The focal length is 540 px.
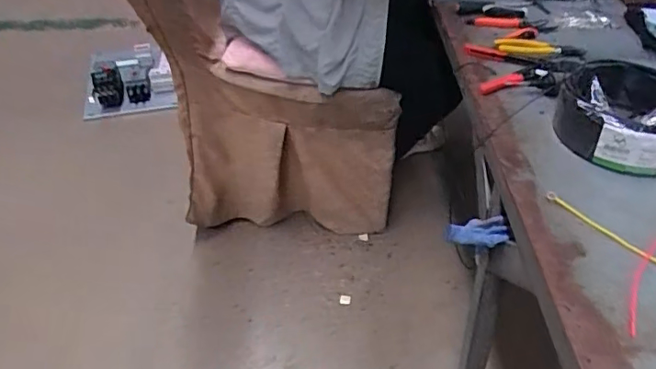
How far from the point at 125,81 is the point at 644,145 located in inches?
67.71

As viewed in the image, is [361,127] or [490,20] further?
[361,127]

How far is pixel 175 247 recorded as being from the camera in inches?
60.82

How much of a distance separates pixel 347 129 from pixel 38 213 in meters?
1.122

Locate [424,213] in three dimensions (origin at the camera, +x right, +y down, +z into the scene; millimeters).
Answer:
(261, 80, 1453)

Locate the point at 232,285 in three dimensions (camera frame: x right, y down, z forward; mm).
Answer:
(-235, 254, 1395)

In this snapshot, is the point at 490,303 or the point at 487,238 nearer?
the point at 487,238

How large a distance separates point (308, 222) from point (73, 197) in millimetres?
818

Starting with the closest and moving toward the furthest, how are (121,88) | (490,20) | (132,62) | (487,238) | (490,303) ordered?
(487,238) → (490,303) → (490,20) → (121,88) → (132,62)

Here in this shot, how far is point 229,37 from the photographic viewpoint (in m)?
1.265

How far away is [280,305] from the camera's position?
129.7 centimetres

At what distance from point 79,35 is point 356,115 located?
1329 mm

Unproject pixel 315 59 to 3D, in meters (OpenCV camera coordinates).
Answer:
(-0.024, -0.264, 1.162)

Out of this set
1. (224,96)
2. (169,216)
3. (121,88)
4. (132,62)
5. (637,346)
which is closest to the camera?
(637,346)

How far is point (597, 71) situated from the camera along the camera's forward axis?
777 millimetres

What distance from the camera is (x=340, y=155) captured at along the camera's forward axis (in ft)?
4.235

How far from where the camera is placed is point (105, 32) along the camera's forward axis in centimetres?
218.3

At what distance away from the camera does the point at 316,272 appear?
4.453 ft

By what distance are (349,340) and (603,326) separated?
2.566 ft

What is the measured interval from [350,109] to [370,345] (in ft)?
1.728

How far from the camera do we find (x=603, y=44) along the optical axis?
3.297 ft

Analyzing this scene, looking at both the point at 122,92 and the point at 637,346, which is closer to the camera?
the point at 637,346

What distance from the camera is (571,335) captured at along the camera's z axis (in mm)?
498
